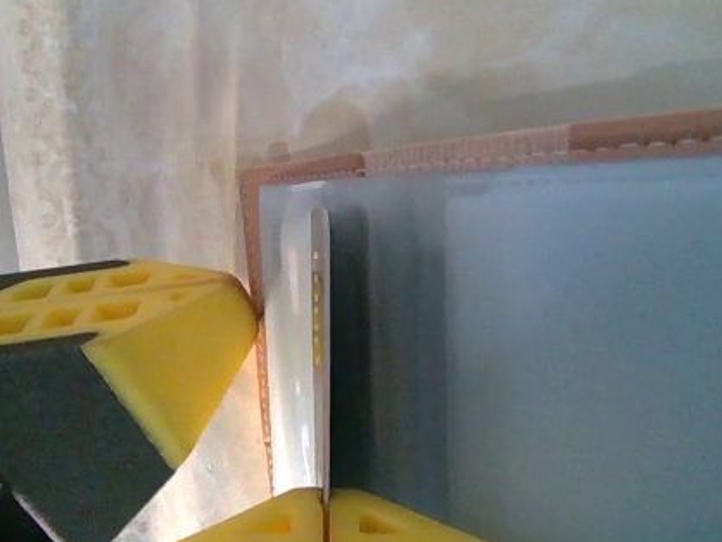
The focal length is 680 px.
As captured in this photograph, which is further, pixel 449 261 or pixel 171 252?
pixel 171 252

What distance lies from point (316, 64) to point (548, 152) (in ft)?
0.196

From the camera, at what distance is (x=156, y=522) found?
296mm

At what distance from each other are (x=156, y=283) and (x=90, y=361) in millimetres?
30

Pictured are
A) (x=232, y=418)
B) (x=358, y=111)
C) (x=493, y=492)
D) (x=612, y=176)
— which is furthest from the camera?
(x=232, y=418)

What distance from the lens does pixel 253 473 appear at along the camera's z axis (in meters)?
0.191

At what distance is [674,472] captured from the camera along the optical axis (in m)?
0.076

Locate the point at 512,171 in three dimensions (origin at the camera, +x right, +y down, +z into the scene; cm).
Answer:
(2.0, -1.3, 9.2)

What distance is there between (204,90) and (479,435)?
12.1 cm

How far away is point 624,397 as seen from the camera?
0.080 m

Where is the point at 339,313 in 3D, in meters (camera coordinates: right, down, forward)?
(-0.004, 0.008, 0.131)

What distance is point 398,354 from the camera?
0.118 meters

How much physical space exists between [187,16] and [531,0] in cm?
12.1

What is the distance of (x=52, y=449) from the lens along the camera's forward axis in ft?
0.448

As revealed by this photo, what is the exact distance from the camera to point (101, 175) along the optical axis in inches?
11.23

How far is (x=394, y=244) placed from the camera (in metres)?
0.115

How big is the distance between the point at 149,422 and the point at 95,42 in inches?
7.21

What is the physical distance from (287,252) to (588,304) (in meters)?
0.079

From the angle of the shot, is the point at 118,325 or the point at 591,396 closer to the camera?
the point at 591,396

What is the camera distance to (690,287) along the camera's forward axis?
0.234 ft

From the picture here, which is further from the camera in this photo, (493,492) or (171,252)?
(171,252)

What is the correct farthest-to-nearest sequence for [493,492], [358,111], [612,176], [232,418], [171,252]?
[171,252] > [232,418] > [358,111] > [493,492] > [612,176]

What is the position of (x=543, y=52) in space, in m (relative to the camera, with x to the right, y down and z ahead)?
(0.023, -0.028, 0.088)
